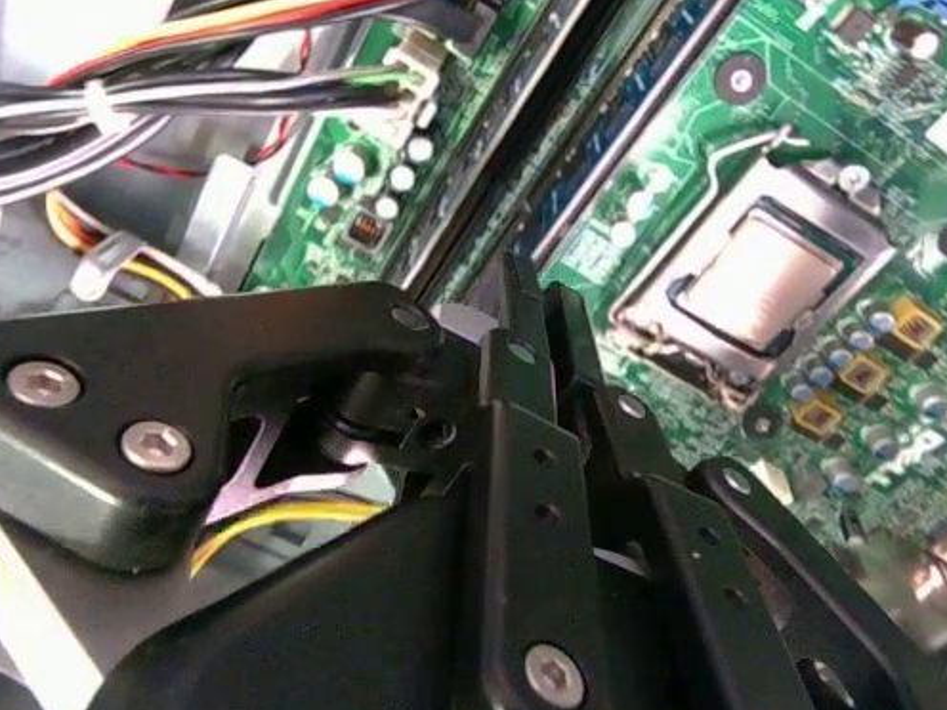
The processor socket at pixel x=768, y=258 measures 6.6 cm across.
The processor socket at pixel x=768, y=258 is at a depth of 19.6 cm.
